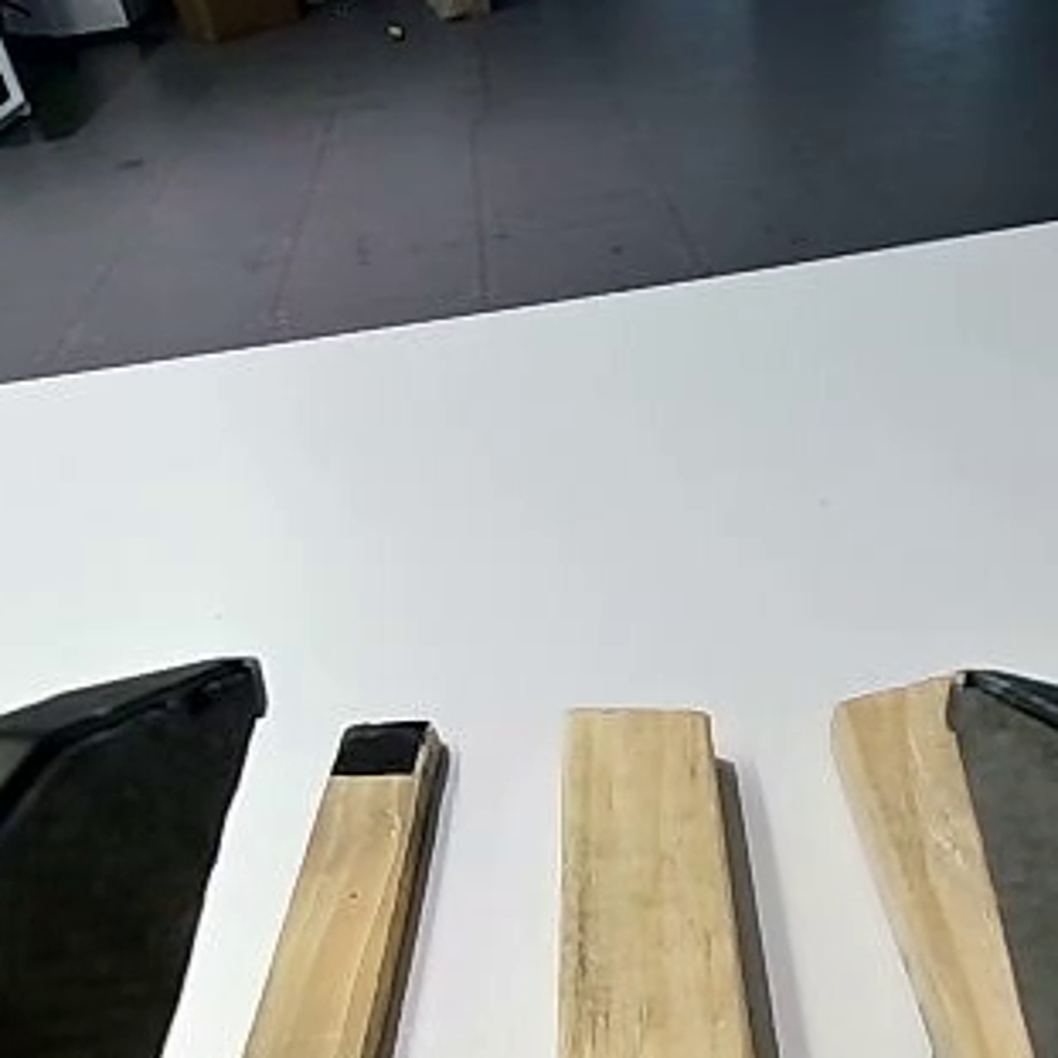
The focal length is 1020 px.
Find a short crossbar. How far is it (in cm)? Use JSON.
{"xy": [318, 1022], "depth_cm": 20.4}
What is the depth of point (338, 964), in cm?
21.3
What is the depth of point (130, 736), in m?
0.076
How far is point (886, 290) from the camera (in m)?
0.445
